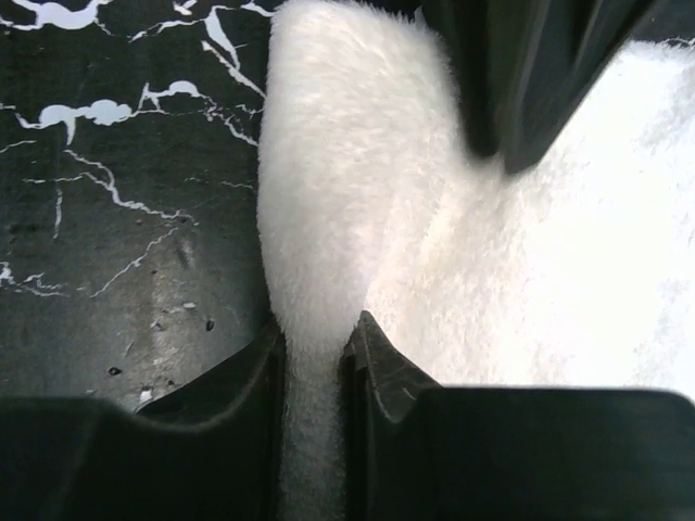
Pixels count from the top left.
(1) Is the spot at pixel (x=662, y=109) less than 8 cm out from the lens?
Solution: No.
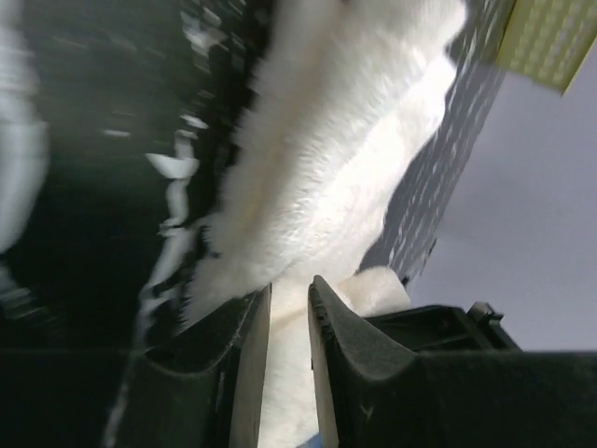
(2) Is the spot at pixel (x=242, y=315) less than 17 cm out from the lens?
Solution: Yes.
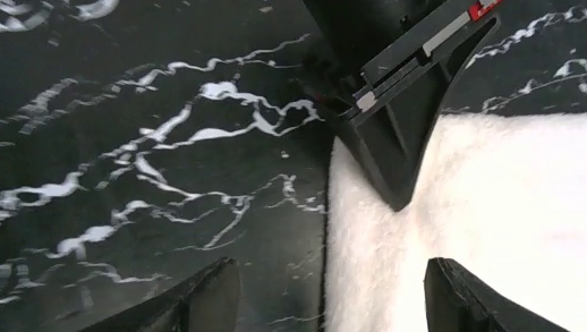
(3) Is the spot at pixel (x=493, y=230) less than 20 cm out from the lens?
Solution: No.
